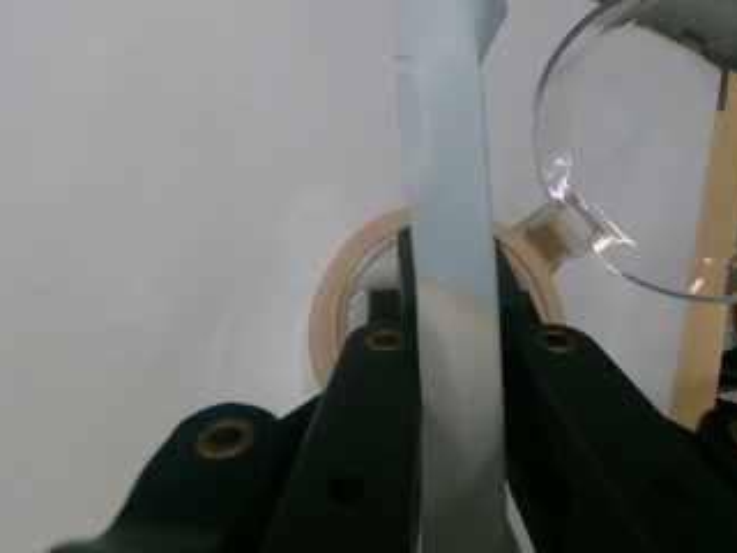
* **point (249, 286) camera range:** 234mm
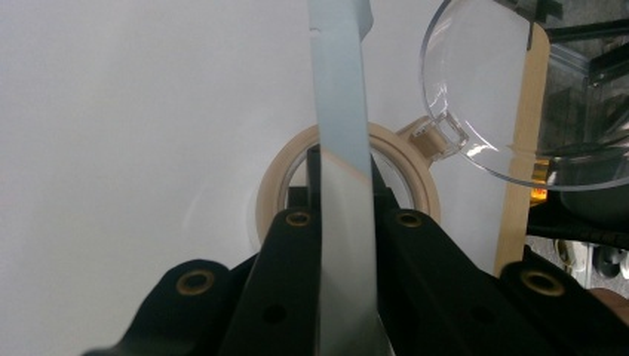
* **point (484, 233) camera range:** 257mm
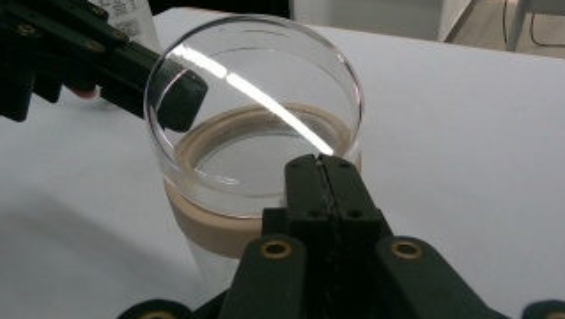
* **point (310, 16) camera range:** 1956mm
